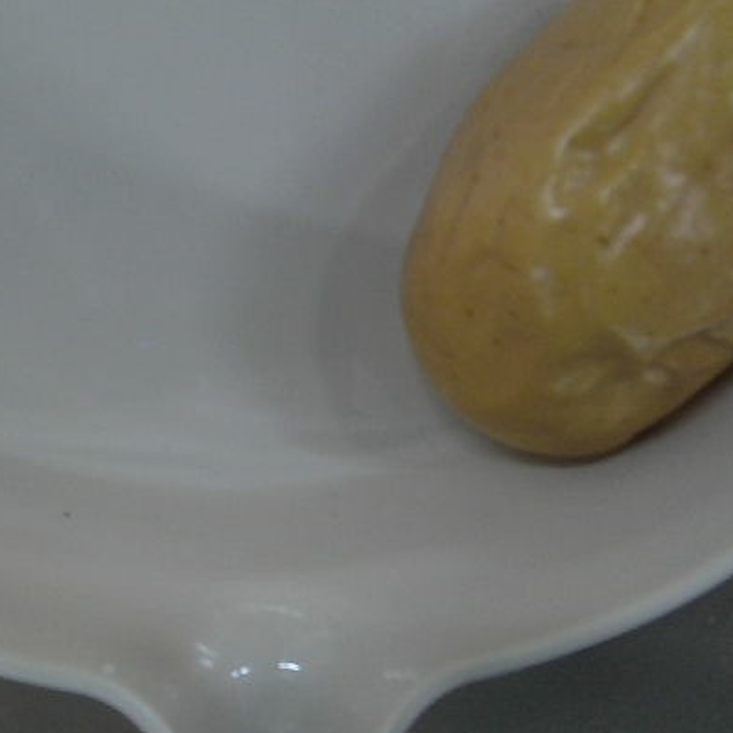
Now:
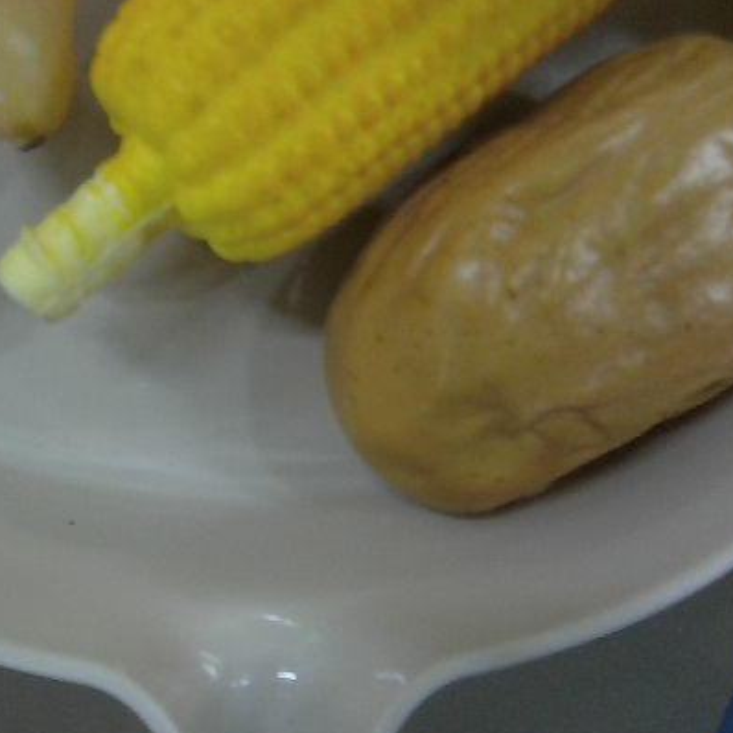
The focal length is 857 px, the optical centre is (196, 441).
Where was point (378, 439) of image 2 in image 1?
moved
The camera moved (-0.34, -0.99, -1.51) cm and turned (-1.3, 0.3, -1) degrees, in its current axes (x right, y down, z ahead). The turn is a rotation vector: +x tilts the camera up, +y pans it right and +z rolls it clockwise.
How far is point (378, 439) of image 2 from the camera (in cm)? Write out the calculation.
Same point in image 1: it moved, so can't triangulate
Estimated depth ≈ 15.4 cm
